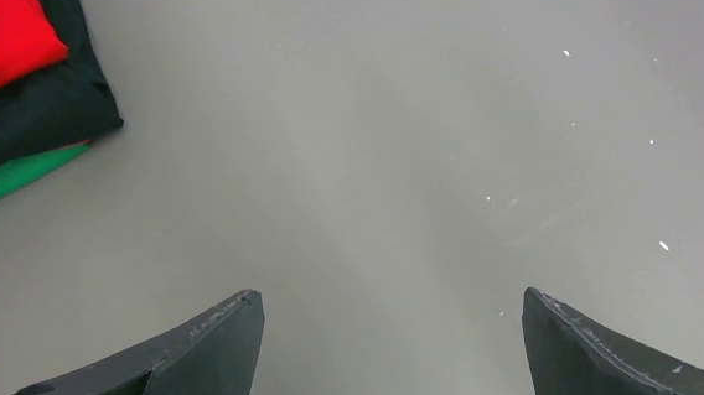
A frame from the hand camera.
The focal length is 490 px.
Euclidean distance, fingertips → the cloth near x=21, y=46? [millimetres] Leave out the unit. 353
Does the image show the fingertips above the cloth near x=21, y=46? no
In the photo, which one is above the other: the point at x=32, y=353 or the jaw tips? the jaw tips
